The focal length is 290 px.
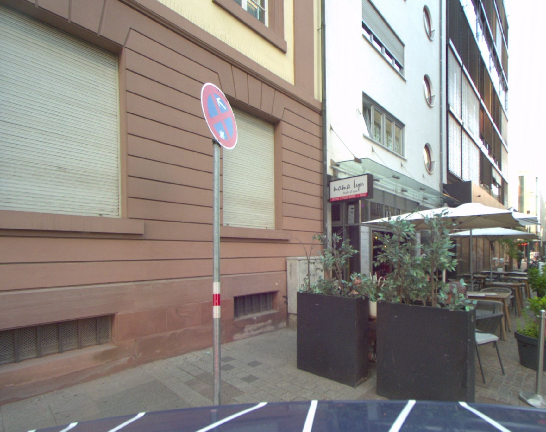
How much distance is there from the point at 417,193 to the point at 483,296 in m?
5.90

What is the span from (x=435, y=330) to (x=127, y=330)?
360 centimetres

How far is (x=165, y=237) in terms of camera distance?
4257 millimetres

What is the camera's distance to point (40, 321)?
327 centimetres

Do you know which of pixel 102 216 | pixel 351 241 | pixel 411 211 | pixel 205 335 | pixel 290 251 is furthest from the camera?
pixel 411 211

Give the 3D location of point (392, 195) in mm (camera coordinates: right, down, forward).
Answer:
(3938, -674, 9077)

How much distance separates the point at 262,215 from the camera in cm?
571

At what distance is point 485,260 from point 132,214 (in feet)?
72.4

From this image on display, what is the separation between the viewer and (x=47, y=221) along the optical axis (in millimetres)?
3698

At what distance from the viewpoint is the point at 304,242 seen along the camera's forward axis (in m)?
6.06

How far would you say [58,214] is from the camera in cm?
376

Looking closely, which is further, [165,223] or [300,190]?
[300,190]

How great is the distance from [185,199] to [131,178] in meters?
0.72

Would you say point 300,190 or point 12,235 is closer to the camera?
point 12,235

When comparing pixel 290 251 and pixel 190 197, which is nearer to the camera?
pixel 190 197

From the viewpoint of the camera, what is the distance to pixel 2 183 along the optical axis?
3504mm

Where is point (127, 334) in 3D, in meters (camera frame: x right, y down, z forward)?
(-1.79, 1.50, 3.74)

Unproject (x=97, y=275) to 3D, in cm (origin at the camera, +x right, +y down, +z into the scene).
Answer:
(-204, 73, 370)

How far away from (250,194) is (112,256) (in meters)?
2.51

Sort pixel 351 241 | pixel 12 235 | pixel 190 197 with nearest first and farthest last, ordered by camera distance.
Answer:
pixel 12 235
pixel 190 197
pixel 351 241

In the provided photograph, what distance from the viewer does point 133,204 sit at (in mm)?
4030

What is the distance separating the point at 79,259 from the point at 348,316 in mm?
3107

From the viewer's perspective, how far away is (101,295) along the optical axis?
3.69 m
